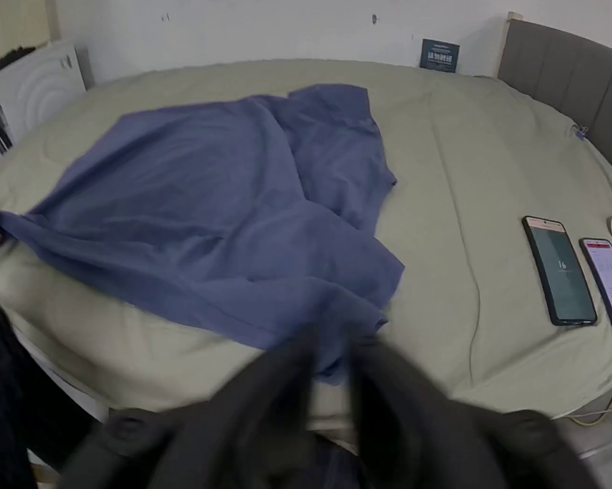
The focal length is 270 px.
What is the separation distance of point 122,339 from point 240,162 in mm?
278

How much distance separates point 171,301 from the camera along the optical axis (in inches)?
8.72

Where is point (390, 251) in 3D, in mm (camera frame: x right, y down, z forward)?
(87, 8, 267)

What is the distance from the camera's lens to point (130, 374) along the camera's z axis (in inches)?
7.37

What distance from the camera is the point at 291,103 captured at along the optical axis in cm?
42.5

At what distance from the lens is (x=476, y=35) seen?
74.7 centimetres

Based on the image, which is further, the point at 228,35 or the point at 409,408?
the point at 228,35

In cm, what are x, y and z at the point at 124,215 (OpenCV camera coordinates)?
(-24.3, -3.2, 30.5)

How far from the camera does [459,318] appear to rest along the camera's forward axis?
215mm

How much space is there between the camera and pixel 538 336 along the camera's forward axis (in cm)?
18.6

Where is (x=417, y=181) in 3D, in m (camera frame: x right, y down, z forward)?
(0.153, -0.085, 0.336)

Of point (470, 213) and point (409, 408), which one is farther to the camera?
point (470, 213)

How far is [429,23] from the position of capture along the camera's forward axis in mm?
766

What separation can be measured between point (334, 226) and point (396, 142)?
0.229 m

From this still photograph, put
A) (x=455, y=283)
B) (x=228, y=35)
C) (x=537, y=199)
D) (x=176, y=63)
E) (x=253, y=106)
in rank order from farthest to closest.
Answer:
(x=176, y=63)
(x=228, y=35)
(x=253, y=106)
(x=537, y=199)
(x=455, y=283)

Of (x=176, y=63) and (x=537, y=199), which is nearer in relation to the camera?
(x=537, y=199)

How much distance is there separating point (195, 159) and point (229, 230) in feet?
0.591

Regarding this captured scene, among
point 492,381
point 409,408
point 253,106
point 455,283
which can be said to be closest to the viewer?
point 409,408

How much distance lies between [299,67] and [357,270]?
0.816m

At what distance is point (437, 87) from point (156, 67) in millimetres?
1332

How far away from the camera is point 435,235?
278 mm

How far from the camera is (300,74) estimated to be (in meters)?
0.694

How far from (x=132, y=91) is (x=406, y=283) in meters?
1.055
